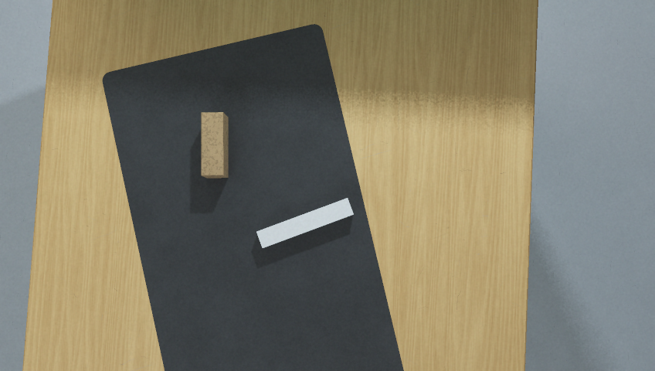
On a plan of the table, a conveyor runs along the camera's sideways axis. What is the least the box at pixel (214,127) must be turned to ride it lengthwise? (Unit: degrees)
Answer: 89 deg
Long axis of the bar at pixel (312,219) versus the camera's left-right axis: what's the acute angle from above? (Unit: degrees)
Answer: 20 deg
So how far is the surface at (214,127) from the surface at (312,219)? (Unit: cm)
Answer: 16.7 cm
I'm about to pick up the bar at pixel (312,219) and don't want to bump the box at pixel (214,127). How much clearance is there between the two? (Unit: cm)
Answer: 7.9 cm
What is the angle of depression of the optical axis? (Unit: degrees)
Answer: 86 deg
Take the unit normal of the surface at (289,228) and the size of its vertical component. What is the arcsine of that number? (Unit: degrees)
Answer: 90 deg
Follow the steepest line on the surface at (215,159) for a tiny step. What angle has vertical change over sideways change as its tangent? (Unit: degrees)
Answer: 0 deg
